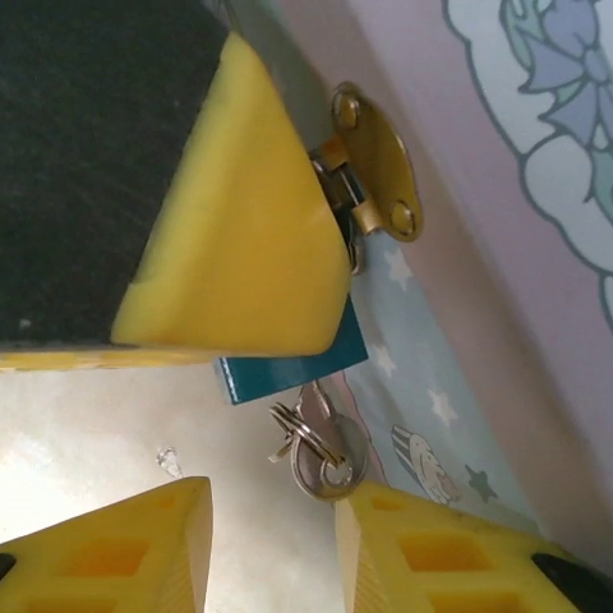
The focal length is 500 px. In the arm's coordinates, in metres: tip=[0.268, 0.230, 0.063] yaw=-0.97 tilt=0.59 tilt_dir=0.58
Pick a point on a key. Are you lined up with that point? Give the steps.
Key: pixel (323, 470)
Going straight down, the gripper lands at: (270, 457)
Gap right in the picture: about 0.009 m
Gap up in the picture: about 0.007 m (as if seen from straight overhead; perspective puts the point's pixel below the landing spot)
Picture right, in the arm's axes = (cos(yaw), sin(yaw)) = (cos(-0.97), sin(-0.97)) = (0.565, -0.825)
Picture up, in the arm's axes = (-sin(yaw), cos(yaw)) = (0.825, 0.565)
Move = gap right * picture right + gap up * picture up = 0.009 * (0.565, -0.825) + 0.007 * (0.825, 0.565) = (0.011, -0.003) m
Target = tip + move = (0.268, 0.230) + (0.011, -0.003) = (0.279, 0.227) m
Length of the move = sqrt(0.011^2 + (-0.003)^2) = 0.011 m
Lined up (within 0.02 m)? 0.011 < 0.02, so yes
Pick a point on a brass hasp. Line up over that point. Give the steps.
Brass hasp: pixel (374, 166)
Going straight down, the gripper lands at: (270, 457)
Gap right in the picture: about 0.013 m
Gap up in the picture: about 0.051 m
Picture right, in the arm's axes = (cos(yaw), sin(yaw)) = (cos(-0.97), sin(-0.97)) = (0.565, -0.825)
Picture up, in the arm's axes = (-sin(yaw), cos(yaw)) = (0.825, 0.565)
Move = gap right * picture right + gap up * picture up = 0.013 * (0.565, -0.825) + 0.051 * (0.825, 0.565) = (0.049, 0.018) m
Target = tip + move = (0.268, 0.230) + (0.049, 0.018) = (0.317, 0.248) m
Length of the move = sqrt(0.049^2 + 0.018^2) = 0.052 m
Already lined up (within 0.02 m)? 0.052 >= 0.02, so no
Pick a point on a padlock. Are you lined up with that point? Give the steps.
Padlock: pixel (291, 367)
Going straight down, the gripper lands at: (270, 457)
Gap right in the picture: about 0.002 m
Gap up in the picture: about 0.024 m
Picture right, in the arm's axes = (cos(yaw), sin(yaw)) = (cos(-0.97), sin(-0.97)) = (0.565, -0.825)
Picture up, in the arm's axes = (-sin(yaw), cos(yaw)) = (0.825, 0.565)
Move = gap right * picture right + gap up * picture up = 0.002 * (0.565, -0.825) + 0.024 * (0.825, 0.565) = (0.021, 0.012) m
Target = tip + move = (0.268, 0.230) + (0.021, 0.012) = (0.289, 0.242) m
Length of the move = sqrt(0.021^2 + 0.012^2) = 0.024 m
Lined up (within 0.02 m)? 0.024 >= 0.02, so no
